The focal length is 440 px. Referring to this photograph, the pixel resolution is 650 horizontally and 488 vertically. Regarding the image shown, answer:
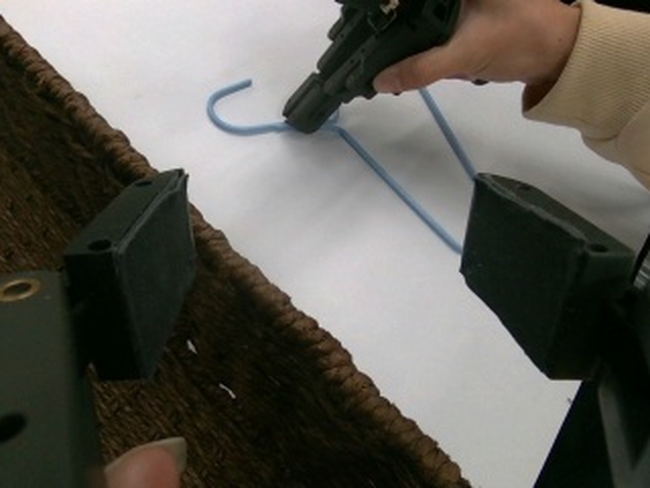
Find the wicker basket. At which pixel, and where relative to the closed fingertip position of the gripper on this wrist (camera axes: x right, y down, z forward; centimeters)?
(281, 336), offset (-1.2, 3.1, 1.7)

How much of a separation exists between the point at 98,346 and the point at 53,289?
0.01m

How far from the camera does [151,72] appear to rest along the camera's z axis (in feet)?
1.09

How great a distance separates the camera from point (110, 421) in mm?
195

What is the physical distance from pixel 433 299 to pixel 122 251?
0.24 m

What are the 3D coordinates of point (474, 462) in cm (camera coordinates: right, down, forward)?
(7.8, 11.4, 23.3)

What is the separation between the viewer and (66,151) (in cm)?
17.6

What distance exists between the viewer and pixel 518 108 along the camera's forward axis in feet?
1.43

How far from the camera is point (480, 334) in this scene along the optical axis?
0.28 metres

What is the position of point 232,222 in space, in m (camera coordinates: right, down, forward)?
(-0.059, -0.013, 0.277)

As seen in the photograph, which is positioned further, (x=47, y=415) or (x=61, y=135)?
(x=61, y=135)

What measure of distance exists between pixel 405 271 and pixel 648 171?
0.579 feet

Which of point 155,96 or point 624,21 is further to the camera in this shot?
point 155,96

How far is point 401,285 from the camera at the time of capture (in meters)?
0.28

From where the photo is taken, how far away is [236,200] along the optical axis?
11.28 inches

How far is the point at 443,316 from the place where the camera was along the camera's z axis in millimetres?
280

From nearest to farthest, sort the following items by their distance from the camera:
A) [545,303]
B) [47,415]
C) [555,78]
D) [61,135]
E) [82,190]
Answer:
1. [47,415]
2. [545,303]
3. [61,135]
4. [82,190]
5. [555,78]

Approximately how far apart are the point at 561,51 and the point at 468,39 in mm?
62
